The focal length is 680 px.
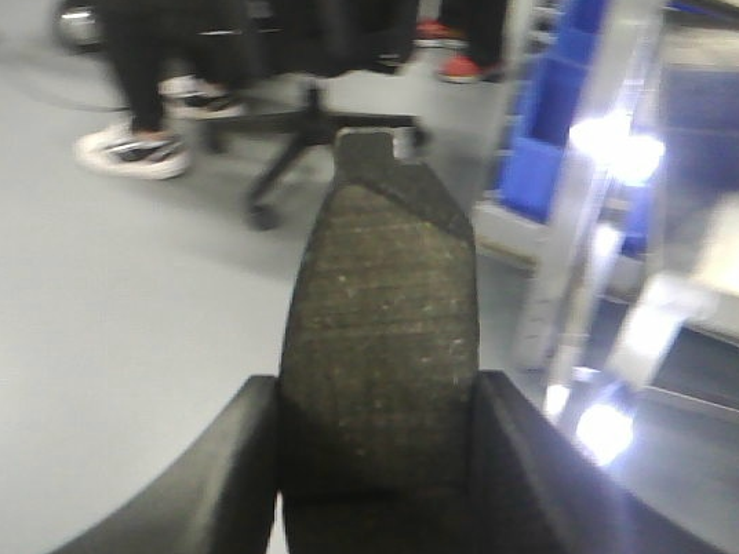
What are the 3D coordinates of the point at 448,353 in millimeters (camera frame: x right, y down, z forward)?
(13, 13, 112)

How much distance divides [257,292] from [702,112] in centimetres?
106.2

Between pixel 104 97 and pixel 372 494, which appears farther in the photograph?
pixel 104 97

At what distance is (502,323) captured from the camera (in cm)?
150.4

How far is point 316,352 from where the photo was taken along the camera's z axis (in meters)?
0.111

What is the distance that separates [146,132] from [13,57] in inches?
33.17

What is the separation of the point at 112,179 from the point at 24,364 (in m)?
0.618

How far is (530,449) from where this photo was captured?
0.293ft

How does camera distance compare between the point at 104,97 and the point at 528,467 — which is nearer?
the point at 528,467

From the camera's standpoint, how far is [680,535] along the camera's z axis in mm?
73

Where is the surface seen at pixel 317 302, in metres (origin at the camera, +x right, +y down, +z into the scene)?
(-0.009, 0.004, 0.113)

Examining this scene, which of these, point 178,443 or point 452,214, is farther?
point 178,443

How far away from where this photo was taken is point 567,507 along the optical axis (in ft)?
0.251

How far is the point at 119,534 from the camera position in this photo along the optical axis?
0.072 meters

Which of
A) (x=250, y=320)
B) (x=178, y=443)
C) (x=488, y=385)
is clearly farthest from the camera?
(x=250, y=320)

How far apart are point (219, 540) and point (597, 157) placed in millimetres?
1032

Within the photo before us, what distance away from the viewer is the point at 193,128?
2.001m

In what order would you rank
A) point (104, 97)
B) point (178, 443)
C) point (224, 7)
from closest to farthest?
point (178, 443) → point (224, 7) → point (104, 97)

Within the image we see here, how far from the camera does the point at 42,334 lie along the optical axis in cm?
142.4

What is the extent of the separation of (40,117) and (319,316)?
2.175 metres

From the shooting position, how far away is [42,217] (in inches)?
66.48

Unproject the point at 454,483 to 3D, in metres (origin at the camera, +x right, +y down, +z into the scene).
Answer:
(0.014, 0.034, 0.113)

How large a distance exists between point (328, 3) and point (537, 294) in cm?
70.4
